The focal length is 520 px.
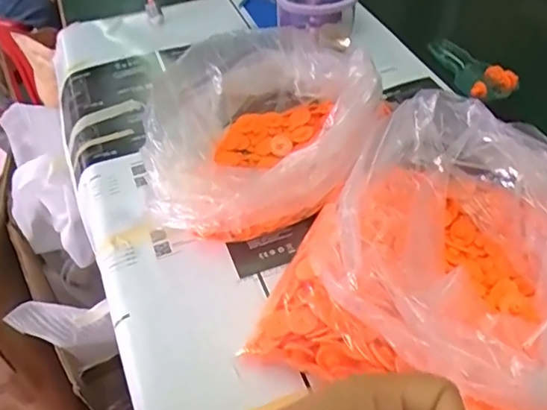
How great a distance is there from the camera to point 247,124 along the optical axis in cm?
53.4

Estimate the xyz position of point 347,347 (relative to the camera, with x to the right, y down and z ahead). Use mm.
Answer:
(49, 95, 346)

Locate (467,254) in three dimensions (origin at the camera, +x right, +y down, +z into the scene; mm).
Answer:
(156, 40, 417)

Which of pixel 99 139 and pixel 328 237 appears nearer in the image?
pixel 328 237

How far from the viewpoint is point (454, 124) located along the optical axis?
433 millimetres

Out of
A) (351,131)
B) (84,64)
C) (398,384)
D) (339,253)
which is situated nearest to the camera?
(398,384)

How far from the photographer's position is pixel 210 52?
48.6cm

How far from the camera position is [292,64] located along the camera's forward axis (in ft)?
1.65

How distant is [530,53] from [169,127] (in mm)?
901

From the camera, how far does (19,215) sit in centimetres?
69.0

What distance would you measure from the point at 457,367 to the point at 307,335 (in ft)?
0.33

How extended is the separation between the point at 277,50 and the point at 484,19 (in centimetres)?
72.6

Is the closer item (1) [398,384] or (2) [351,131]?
(1) [398,384]

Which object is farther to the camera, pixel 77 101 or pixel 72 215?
pixel 72 215

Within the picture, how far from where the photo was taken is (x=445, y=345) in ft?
0.96

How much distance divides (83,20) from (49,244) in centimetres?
31.9

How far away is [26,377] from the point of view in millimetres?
752

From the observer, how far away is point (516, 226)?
38.9cm

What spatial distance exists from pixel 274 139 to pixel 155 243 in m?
0.16

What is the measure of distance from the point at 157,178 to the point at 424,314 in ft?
0.81

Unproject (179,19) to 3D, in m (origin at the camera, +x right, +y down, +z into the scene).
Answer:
(-0.131, -0.259, 0.726)

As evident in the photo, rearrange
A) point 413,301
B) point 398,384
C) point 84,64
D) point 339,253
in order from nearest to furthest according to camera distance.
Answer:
point 398,384, point 413,301, point 339,253, point 84,64

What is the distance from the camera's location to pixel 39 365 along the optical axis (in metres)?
0.74
